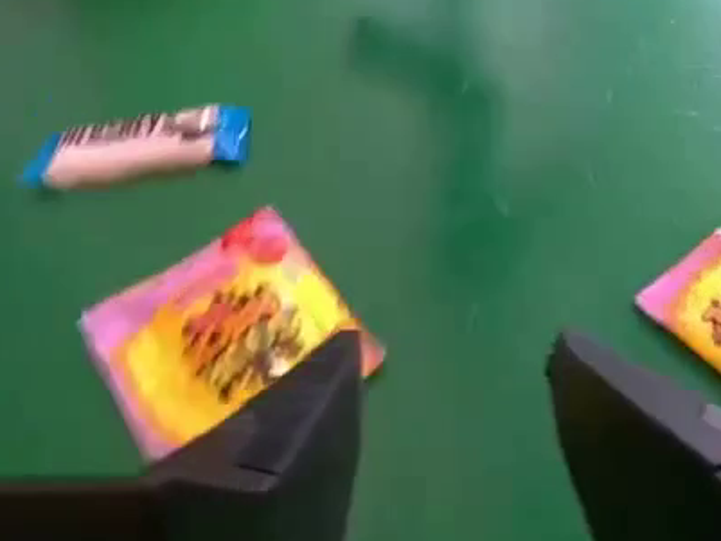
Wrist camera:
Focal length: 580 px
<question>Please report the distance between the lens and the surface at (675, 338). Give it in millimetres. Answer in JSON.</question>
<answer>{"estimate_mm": 179}</answer>
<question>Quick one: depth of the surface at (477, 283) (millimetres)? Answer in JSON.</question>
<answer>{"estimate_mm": 202}</answer>
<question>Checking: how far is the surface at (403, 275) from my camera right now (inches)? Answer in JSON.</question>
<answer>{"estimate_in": 8.2}</answer>
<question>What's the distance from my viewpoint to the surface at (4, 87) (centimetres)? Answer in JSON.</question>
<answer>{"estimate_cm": 31.0}</answer>
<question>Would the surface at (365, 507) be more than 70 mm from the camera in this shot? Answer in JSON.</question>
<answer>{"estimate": true}</answer>
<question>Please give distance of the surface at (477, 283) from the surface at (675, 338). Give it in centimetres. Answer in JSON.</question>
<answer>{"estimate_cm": 6.6}</answer>
